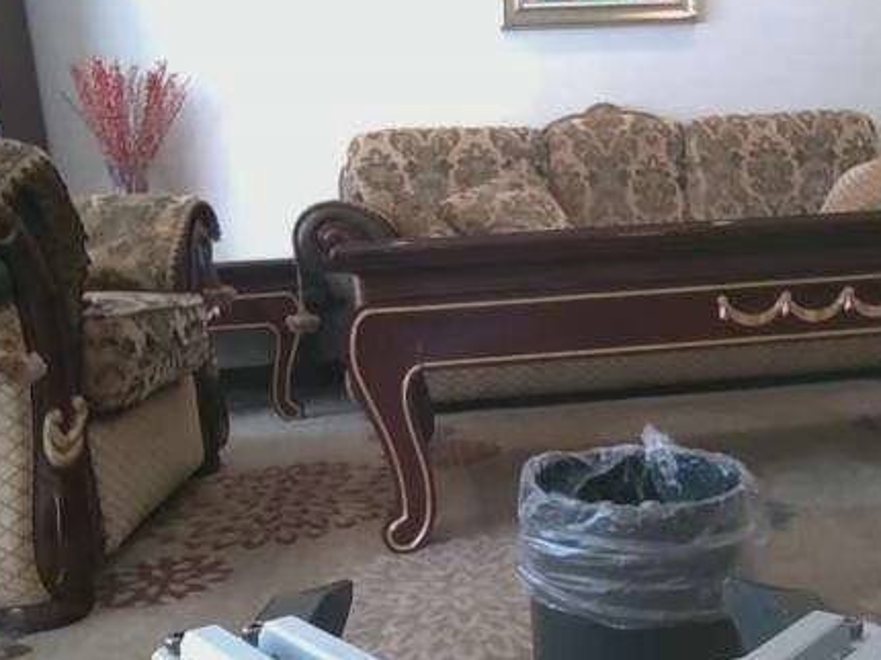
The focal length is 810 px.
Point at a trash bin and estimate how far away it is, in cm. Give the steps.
Position in the image: (638, 550)
Edges: (519, 544), (750, 544)
Size in pixels = 750 - 519 = 231 px
Actual size ~ 20.6 cm
Depth = focal length * actual size / size in pixels = 810 * 20.6 / 231 = 72.2 cm
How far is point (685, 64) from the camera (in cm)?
326.6
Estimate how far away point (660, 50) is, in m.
3.246
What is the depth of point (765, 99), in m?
3.317
